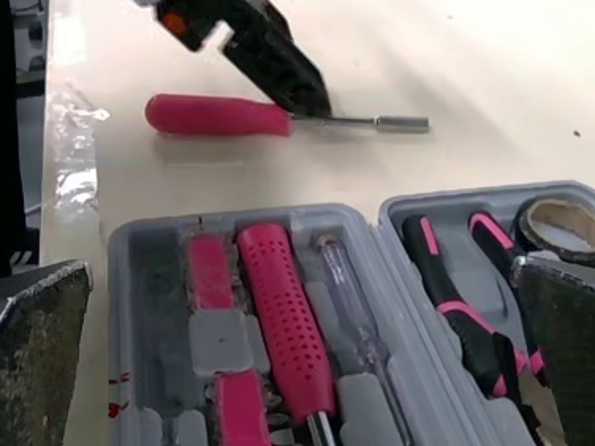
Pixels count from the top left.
The thin screwdriver at pixel x=369, y=339 — depth in meters? Tell me briefly.

From the viewpoint of this photo, the thin screwdriver at pixel x=369, y=339 is 0.248 m away.

camera to point x=179, y=21 distance pls
I need it in meters. Tell me briefly.

In this image, the depth of point x=179, y=21 is roughly 0.323 m.

Measure point x=146, y=351 to the thin screwdriver at pixel x=369, y=339, straight line. I need it in meters. Tell me briefly.

Measured point to point, point x=146, y=351 and the thin screwdriver at pixel x=369, y=339 are 0.089 m apart.

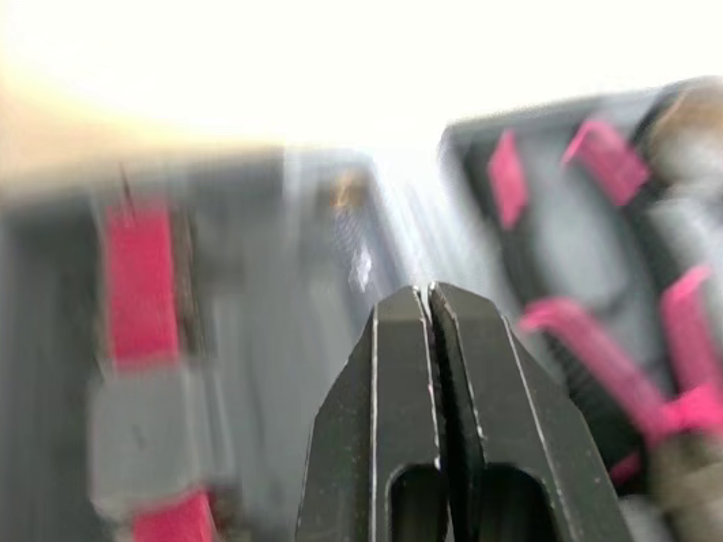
The case at pixel x=251, y=354 — depth in meters? Tell me briefly.

From the viewpoint of this photo, the case at pixel x=251, y=354 is 0.138 m away.

camera to point x=226, y=289 distance pls
I need it in meters. Tell me briefly.

In this image, the depth of point x=226, y=289 is roughly 0.147 m.

Measure point x=612, y=150 to the case at pixel x=251, y=354, straight line. I need it in meters. Tell me briefly.

Measured point to point, point x=612, y=150 and the case at pixel x=251, y=354 are 0.131 m apart.

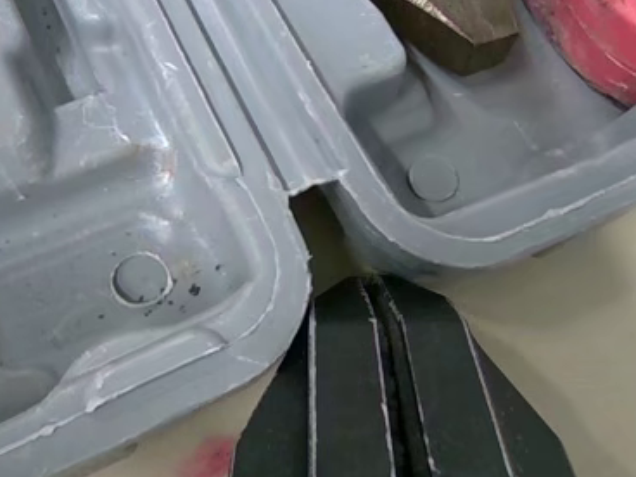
The matching notch at pixel x=377, y=303 — depth in meters? Tell me briefly.

From the viewpoint of this photo, the matching notch at pixel x=377, y=303 is 0.092 m away.

camera to point x=301, y=28 distance pls
I need it in meters. Tell me briefly.

In this image, the depth of point x=301, y=28 is roughly 0.100 m.

Measure point x=185, y=398 to the matching notch at pixel x=377, y=303, straight line. I need it in meters. Tell me briefly.

Measured point to point, point x=185, y=398 and the matching notch at pixel x=377, y=303 are 0.031 m apart.

